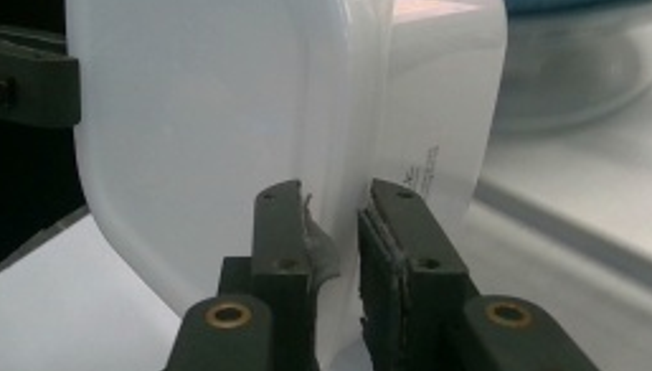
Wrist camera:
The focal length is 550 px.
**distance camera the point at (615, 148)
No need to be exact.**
The point at (615, 148) sits about 223 mm away.

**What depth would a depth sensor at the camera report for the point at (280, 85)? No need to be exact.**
About 113 mm.

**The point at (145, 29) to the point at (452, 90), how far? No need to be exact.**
Just about 88 mm.

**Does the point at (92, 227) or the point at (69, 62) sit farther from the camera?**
The point at (92, 227) is more distant.

